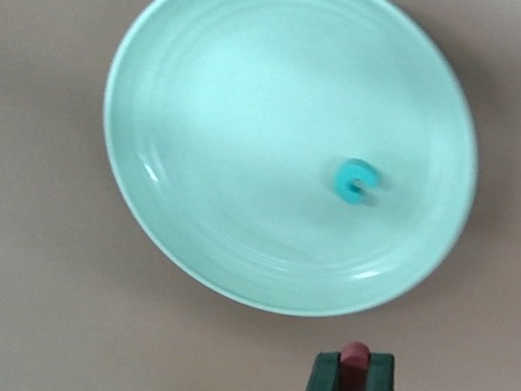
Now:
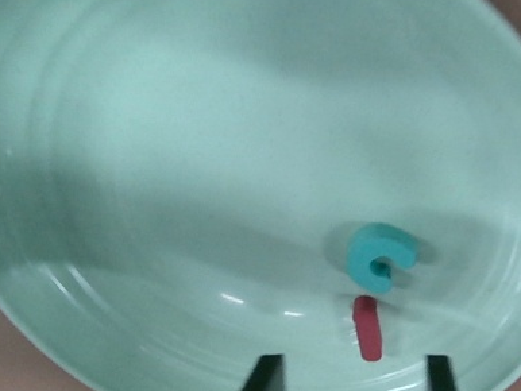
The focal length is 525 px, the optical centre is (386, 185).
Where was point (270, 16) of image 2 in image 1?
[293, 29]
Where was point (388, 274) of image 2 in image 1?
[360, 194]
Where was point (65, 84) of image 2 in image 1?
[174, 64]
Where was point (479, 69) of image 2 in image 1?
[411, 63]
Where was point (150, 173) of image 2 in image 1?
[216, 122]
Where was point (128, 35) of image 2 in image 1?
[213, 38]
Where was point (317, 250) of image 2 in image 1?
[316, 177]
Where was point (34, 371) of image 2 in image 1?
[124, 265]
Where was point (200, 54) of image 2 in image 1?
[252, 50]
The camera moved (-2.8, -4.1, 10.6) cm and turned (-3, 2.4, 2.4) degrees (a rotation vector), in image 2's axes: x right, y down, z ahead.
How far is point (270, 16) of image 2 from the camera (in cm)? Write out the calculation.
Same point in image 1: (293, 29)
Lens distortion: small
Corrected for the turn = (293, 29) rotated by (3, -2.4, -2.4) degrees = (261, 2)
Parallax in y = 2 - 16 = -14 px
Pixels from centre = 2 - 185 = -183 px
Depth = (focal length * move down - pixels from centre * move ahead) / parallax = (525 * (-4.1) - (-183) * 10.6) / (-14) = (-2152.5 - (-1939.8)) / (-14) = -212.7 / (-14) = 15.2 cm
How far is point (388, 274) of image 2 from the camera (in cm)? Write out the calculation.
Same point in image 1: (360, 194)
Lens distortion: small
Corrected for the turn = (360, 194) rotated by (3, -2.4, -2.4) degrees = (338, 168)
Parallax in y = 168 - 274 = -106 px
Pixels from centre = 168 - 185 = -17 px
Depth = (focal length * move down - pixels from centre * move ahead) / parallax = (525 * (-4.1) - (-17) * 10.6) / (-106) = (-2152.5 - (-180.2)) / (-106) = -1972.3 / (-106) = 18.6 cm
